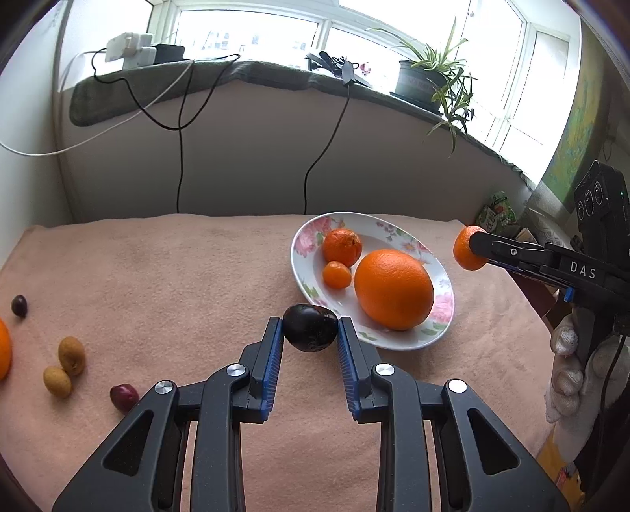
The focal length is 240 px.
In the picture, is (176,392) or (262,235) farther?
(262,235)

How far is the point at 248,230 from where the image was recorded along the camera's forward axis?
0.277 meters

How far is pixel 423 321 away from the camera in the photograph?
18.7cm

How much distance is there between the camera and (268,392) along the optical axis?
0.242 feet

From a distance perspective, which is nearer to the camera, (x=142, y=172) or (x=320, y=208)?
(x=142, y=172)

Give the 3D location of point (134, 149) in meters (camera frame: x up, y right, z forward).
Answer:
(0.186, -0.289, 0.288)

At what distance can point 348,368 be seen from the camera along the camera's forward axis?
8.4 cm

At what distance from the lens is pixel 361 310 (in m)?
0.219

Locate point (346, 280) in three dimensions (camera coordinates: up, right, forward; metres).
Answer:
(-0.017, 0.034, 0.228)

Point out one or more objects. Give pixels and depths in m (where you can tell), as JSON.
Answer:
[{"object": "floral plate", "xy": [402, 344], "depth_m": 0.175}, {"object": "small dark plum", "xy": [19, 305]}, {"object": "potted plant", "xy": [429, 85]}, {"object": "tangerine", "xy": [465, 248], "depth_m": 0.167}, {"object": "red plum", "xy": [124, 397], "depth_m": 0.105}]

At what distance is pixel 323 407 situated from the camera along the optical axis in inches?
6.05

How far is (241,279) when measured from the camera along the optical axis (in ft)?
0.732

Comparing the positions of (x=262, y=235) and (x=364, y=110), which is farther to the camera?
(x=364, y=110)

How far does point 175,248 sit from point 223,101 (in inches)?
9.51

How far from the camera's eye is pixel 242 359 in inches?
3.45

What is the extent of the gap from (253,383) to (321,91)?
0.416m

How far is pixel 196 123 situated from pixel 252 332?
0.325 meters

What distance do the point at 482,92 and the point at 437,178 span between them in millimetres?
1462
